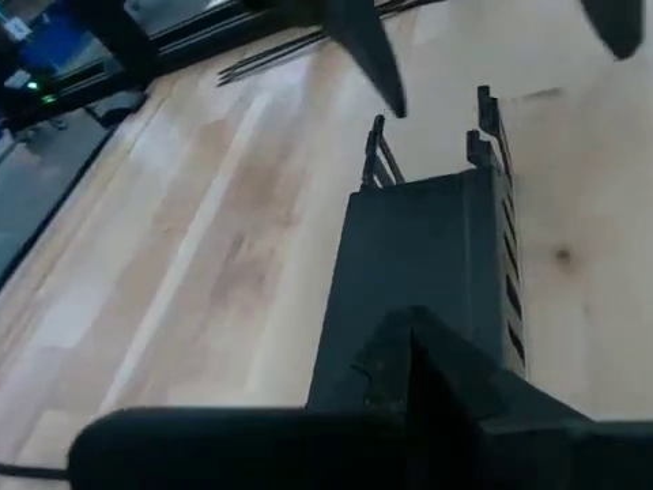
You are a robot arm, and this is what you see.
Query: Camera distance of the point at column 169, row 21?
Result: 503 millimeters or so.
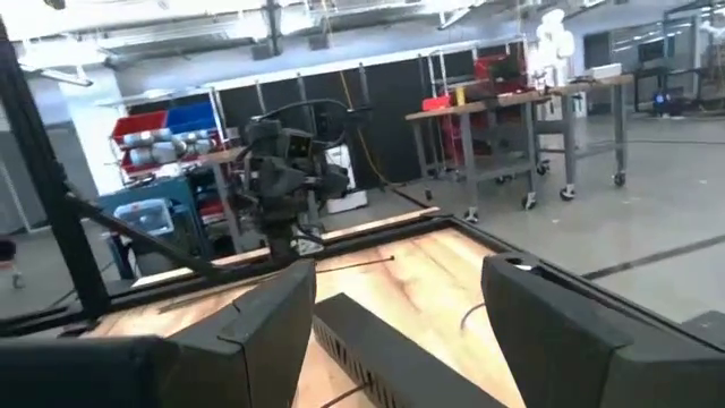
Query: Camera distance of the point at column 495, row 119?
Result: 3266 millimeters or so.
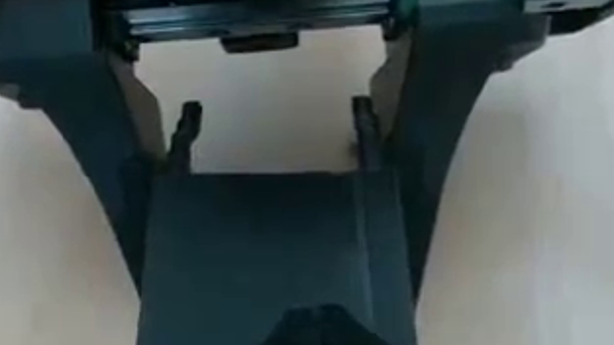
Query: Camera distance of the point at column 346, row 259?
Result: 116 millimeters or so.
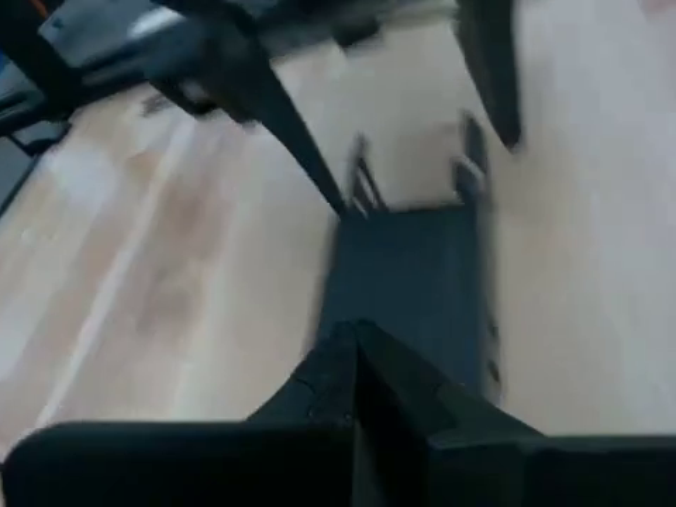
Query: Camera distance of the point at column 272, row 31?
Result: 202 millimeters or so.
